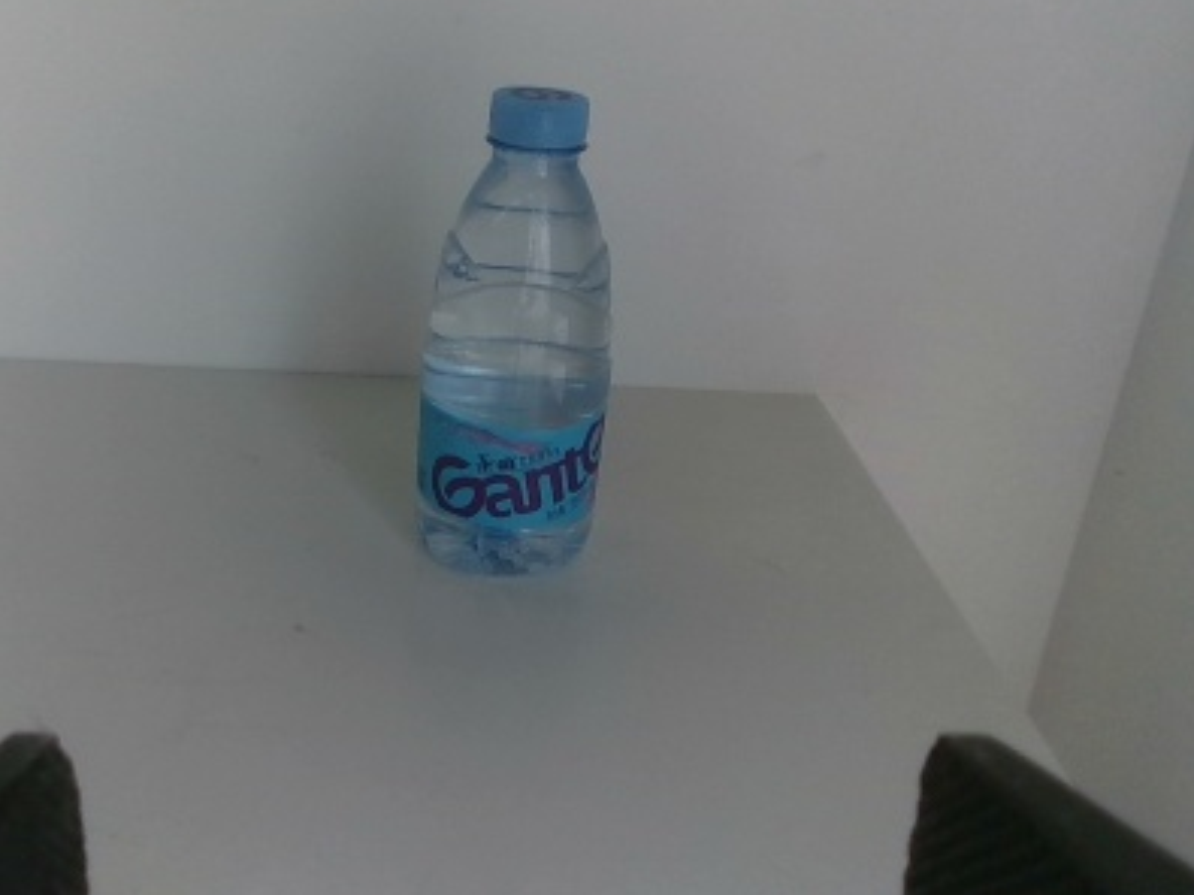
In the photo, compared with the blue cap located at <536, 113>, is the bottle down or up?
down

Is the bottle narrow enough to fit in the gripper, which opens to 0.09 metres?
yes

